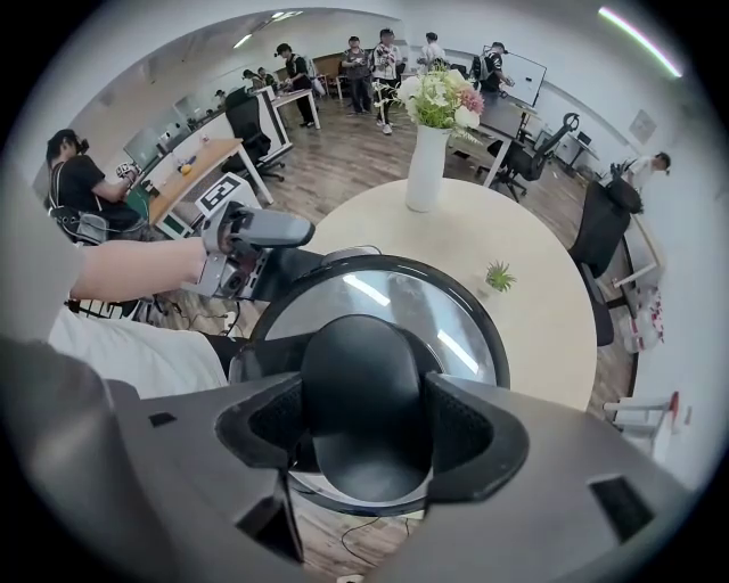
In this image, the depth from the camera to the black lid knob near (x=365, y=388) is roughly 3.6 inches.
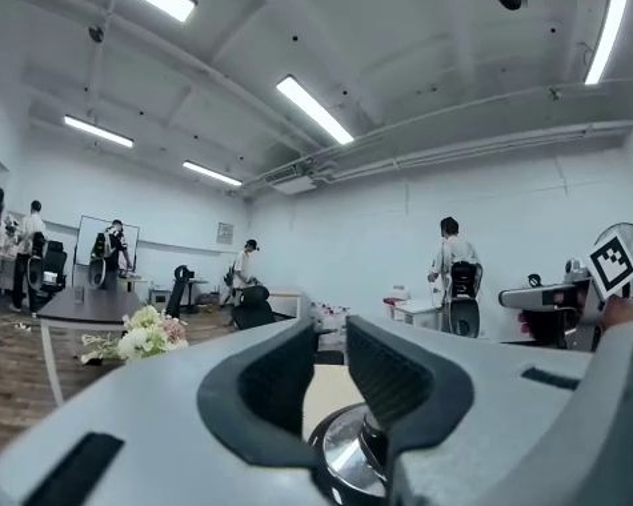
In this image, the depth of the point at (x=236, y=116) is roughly 112.8 inches.
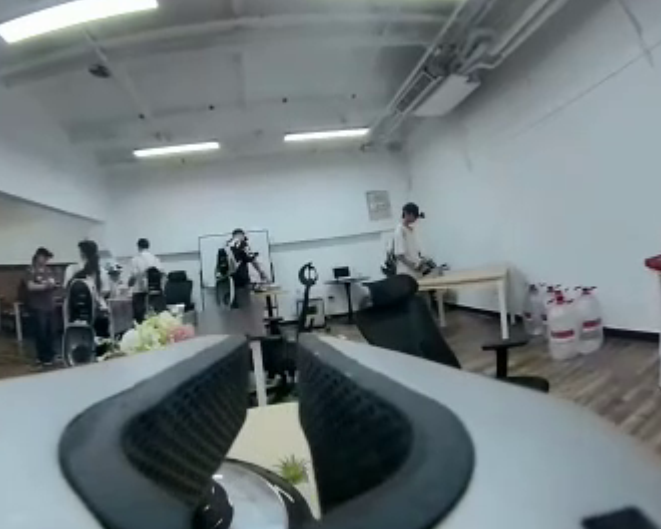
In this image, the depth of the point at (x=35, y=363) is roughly 117.7 inches.
